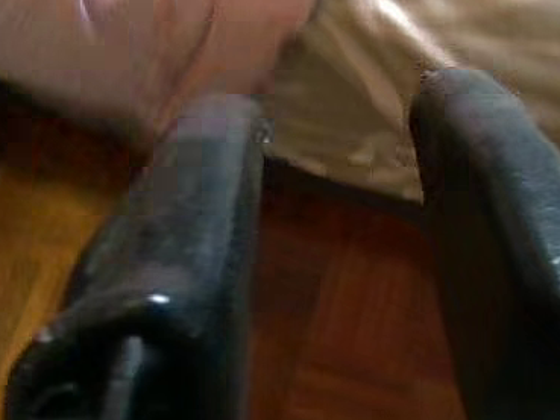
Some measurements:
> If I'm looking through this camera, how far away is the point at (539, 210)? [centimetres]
Its depth is about 6.1 centimetres.
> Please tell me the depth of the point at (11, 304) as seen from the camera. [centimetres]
I'd say 70.5 centimetres.
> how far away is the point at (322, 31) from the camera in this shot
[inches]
Looks like 13.4 inches.
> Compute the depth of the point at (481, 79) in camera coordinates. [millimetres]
It's roughly 84 millimetres from the lens.
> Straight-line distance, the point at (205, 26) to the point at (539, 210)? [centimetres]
The distance is about 31.7 centimetres.
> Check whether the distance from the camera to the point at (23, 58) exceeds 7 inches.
yes
